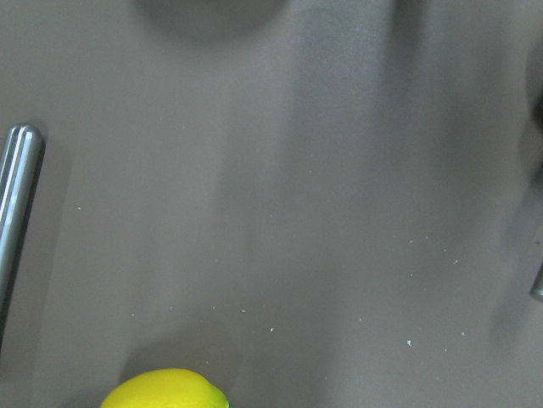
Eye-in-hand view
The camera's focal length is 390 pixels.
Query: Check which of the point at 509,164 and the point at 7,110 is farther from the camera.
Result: the point at 7,110
